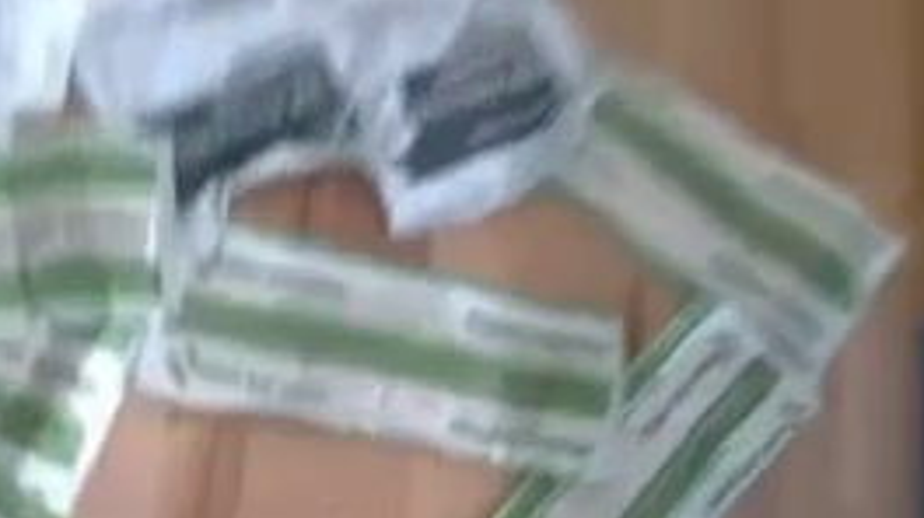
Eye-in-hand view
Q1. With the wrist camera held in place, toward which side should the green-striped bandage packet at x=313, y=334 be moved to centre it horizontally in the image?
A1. right

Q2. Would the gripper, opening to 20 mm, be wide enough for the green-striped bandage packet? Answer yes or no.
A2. no

